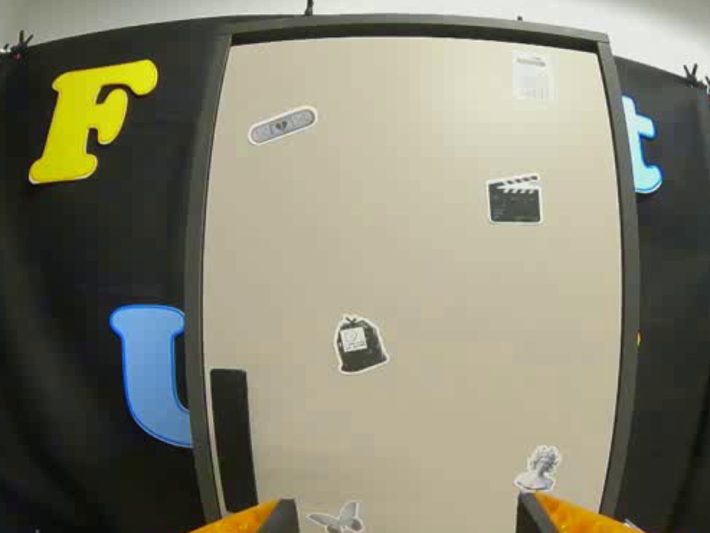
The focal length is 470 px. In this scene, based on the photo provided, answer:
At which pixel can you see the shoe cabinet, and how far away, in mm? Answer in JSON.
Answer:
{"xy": [412, 342], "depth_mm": 379}

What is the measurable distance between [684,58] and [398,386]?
4.342 feet

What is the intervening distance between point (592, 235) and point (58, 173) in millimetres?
1033

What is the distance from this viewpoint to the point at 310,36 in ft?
1.40

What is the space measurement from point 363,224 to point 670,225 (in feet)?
2.80

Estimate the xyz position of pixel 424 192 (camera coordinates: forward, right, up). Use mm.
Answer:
(391, 57, 72)

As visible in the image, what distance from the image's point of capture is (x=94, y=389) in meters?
0.81

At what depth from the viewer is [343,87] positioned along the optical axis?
0.41 metres

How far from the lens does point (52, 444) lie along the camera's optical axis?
77.5 centimetres

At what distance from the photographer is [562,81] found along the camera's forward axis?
39.4 cm

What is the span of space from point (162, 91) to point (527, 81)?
83.5cm

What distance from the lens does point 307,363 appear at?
0.38 meters

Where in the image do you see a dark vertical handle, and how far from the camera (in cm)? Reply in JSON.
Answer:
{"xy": [232, 435], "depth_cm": 38.1}

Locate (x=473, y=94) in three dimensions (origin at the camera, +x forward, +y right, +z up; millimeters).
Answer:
(399, 104, 184)

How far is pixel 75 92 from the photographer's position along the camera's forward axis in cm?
92.0

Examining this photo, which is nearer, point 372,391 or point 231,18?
point 372,391

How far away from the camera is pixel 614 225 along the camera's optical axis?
374mm

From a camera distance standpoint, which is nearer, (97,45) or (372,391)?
(372,391)
